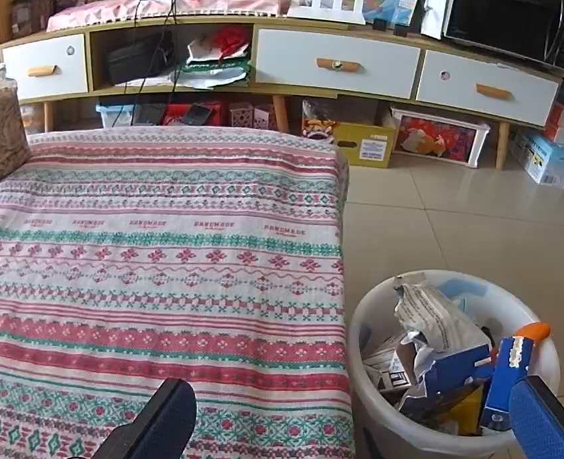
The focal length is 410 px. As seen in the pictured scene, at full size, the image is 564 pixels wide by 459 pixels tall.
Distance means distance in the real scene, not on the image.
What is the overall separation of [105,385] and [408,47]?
1137 millimetres

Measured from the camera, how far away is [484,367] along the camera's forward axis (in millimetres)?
249

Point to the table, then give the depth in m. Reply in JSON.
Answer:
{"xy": [98, 278], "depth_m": 0.339}

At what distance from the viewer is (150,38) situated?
3.872 feet

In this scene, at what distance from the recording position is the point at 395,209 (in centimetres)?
103.8

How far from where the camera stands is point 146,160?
0.517 metres

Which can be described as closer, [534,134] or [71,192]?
[71,192]

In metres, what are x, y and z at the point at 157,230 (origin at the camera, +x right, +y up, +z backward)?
(-0.125, 0.000, -0.396)

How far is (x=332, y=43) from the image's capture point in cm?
108.6

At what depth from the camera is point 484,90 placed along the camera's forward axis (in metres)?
1.110

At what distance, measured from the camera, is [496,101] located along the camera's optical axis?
1129 millimetres

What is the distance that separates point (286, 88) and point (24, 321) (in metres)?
1.035

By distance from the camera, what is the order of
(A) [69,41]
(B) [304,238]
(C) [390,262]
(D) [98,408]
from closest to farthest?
(D) [98,408]
(B) [304,238]
(C) [390,262]
(A) [69,41]

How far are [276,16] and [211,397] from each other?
1094 mm

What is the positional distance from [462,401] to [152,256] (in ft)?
0.974

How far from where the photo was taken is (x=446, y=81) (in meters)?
1.113

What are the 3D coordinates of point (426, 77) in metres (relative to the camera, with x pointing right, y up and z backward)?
(0.411, 0.464, -1.115)

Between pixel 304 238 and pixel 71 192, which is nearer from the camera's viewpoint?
pixel 304 238

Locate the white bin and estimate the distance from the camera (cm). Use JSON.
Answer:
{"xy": [452, 373], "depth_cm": 24.8}
